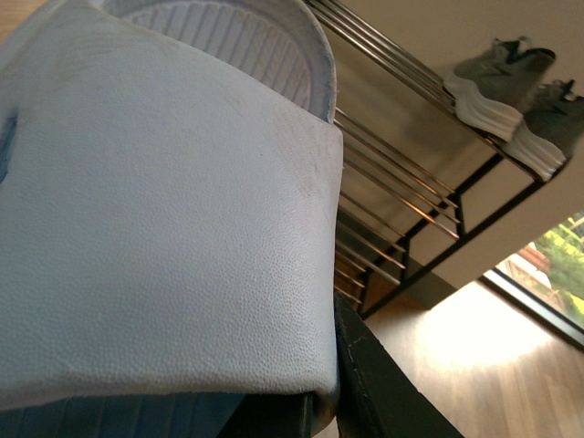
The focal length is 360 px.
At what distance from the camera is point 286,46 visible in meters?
0.121

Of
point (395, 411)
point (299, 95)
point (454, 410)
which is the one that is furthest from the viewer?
point (454, 410)

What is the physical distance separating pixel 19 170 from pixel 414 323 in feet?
3.168

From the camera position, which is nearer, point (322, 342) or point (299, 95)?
point (322, 342)

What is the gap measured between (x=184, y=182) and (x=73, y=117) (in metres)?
0.026

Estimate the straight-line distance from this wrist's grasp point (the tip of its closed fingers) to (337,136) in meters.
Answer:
0.048

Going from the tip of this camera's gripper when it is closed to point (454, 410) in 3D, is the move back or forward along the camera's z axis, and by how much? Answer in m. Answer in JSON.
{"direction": "forward", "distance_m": 0.689}

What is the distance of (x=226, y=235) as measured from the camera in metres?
0.066

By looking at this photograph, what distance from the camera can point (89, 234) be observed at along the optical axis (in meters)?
0.060

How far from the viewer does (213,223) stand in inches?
2.59

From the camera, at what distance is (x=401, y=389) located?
0.211 ft

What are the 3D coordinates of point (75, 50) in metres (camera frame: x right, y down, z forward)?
(-0.049, -0.039, 0.081)

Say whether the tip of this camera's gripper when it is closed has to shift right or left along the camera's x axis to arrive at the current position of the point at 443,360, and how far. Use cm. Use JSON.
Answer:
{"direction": "right", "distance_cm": 36.1}

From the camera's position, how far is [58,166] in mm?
65

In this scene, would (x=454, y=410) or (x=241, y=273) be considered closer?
(x=241, y=273)

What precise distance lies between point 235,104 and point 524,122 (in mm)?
501

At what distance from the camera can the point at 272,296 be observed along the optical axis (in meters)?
0.065

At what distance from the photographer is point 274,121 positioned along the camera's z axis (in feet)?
0.278

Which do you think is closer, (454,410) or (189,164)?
(189,164)

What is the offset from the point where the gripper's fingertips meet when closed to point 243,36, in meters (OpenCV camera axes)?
(-0.024, -0.085, 0.019)

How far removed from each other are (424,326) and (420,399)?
95.8 cm

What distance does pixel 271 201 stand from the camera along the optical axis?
73 millimetres

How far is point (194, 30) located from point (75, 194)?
0.078 m

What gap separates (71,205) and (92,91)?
0.086 feet

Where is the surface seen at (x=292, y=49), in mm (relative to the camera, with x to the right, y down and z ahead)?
(0, -58, 121)

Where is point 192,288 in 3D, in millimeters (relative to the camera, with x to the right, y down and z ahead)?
(-17, 11, 60)

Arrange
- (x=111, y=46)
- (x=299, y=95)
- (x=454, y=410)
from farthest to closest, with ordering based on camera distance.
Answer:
(x=454, y=410), (x=299, y=95), (x=111, y=46)
